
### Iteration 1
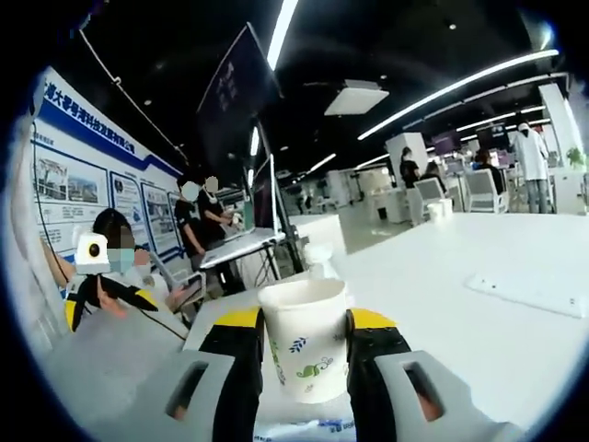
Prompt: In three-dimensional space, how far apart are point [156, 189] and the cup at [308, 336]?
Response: 3.5 m.

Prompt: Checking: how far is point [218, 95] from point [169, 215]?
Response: 3.1 m.


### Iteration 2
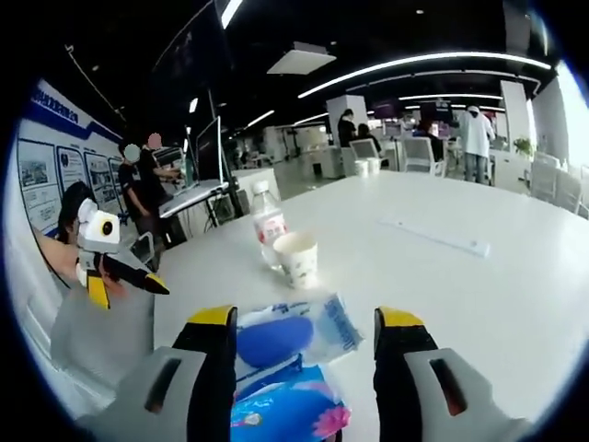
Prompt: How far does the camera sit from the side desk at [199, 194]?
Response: 0.6 m.

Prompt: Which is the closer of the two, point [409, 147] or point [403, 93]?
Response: Point [409, 147].

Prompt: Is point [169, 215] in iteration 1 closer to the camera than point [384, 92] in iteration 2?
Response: Yes.

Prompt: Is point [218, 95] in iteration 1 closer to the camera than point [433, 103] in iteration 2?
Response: Yes.

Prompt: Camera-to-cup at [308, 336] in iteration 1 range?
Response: 0.1 m.

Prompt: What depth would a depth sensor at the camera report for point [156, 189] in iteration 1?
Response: 2.5 m.

